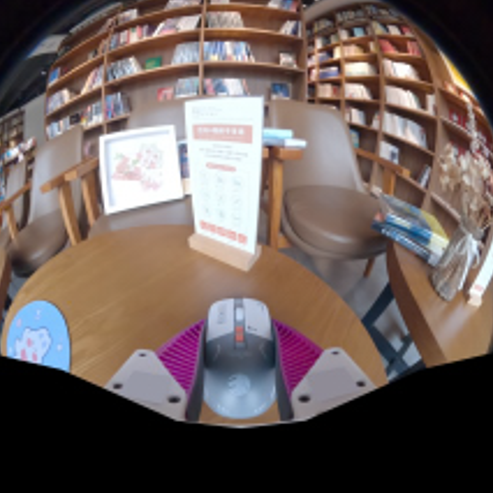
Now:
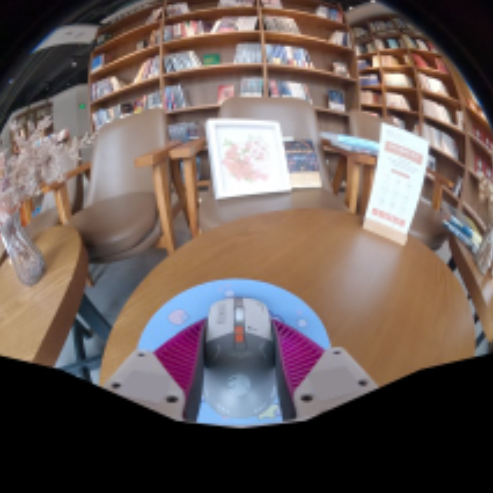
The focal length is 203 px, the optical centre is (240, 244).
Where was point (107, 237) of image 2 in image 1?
[30, 254]
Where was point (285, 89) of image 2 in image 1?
[222, 86]
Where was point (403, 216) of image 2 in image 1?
[241, 229]
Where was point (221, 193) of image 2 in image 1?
[109, 208]
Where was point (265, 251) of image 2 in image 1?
[71, 279]
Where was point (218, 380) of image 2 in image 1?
moved
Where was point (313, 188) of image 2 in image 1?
hidden
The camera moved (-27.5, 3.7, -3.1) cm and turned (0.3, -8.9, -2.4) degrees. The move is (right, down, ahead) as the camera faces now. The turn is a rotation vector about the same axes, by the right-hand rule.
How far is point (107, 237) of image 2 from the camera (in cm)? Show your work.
Same point in image 1: (30, 254)
Lens distortion: too large to triangulate
Depth by eye ≈ 54.0 cm
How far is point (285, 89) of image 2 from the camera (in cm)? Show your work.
Same point in image 1: (222, 86)
Lens distortion: too large to triangulate
Depth by eye ≈ 126.5 cm
